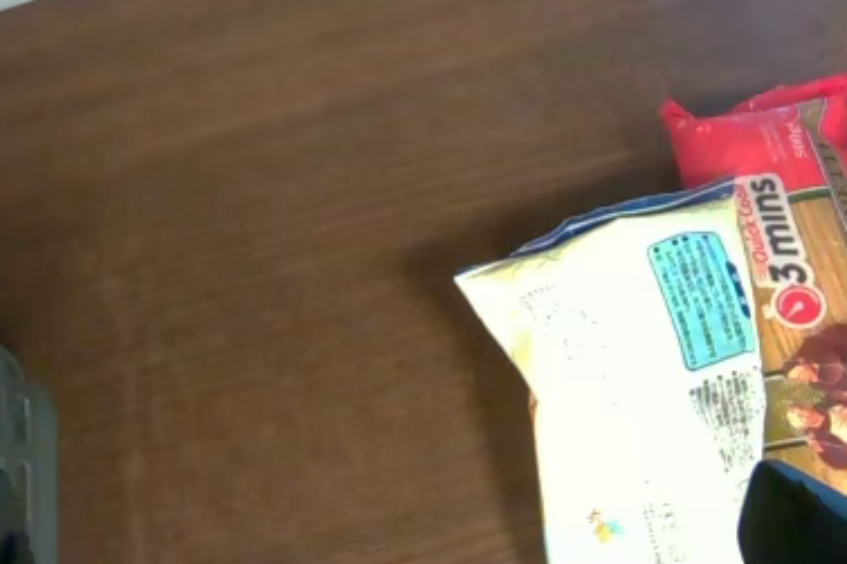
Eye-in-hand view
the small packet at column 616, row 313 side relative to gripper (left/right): Right
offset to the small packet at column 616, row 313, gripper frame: 10.3 cm right, 9.6 cm down, 20.8 cm forward
